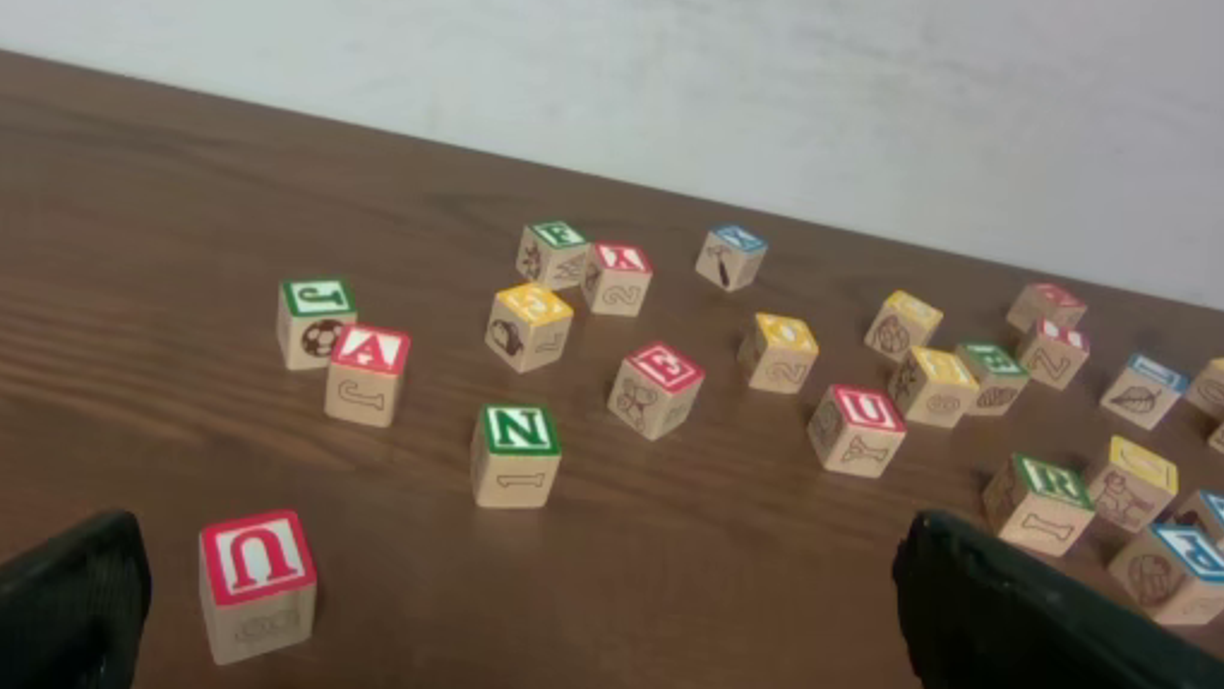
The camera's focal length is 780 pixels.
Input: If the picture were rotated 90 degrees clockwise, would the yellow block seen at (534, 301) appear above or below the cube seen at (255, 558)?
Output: Below.
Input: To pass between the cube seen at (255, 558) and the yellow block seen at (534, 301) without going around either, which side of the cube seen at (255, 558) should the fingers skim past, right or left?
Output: Right.
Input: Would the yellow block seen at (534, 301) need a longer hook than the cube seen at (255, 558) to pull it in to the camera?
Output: Yes.
